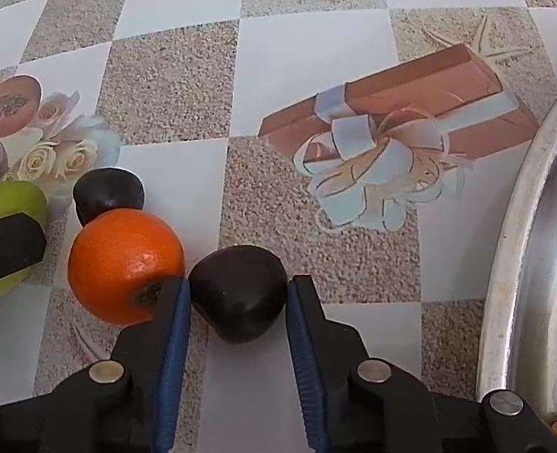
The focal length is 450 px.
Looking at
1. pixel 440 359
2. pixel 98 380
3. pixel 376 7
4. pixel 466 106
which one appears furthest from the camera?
pixel 376 7

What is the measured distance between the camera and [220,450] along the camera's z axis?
0.410ft

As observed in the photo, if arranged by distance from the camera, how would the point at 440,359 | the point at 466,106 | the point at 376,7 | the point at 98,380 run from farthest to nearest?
1. the point at 376,7
2. the point at 466,106
3. the point at 440,359
4. the point at 98,380

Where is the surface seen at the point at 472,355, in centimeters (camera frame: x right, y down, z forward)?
(5.9, 4.0, 12.2)

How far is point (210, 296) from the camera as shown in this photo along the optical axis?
12.2 cm

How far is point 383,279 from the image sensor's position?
0.445 ft

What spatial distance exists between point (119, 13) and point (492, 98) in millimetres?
187

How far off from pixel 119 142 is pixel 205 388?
4.14 inches

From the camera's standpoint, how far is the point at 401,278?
0.135m

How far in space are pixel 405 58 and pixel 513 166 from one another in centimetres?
6.0

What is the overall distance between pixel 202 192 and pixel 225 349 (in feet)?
0.187

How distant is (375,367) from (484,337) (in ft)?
0.101

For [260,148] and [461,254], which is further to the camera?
[260,148]

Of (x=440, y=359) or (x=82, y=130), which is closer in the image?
(x=440, y=359)

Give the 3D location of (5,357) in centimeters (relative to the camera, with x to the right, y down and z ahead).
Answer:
(-10.7, 5.6, 14.8)

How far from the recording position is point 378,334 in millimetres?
130

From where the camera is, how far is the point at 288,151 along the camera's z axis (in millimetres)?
157

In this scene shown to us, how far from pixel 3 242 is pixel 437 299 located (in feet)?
0.452

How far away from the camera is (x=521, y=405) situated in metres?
0.072

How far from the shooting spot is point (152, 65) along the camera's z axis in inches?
7.28

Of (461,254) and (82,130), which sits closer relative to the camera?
(461,254)

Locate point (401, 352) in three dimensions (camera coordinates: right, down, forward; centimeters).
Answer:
(3.7, 3.8, 12.7)

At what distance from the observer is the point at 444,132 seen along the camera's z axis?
14.8cm
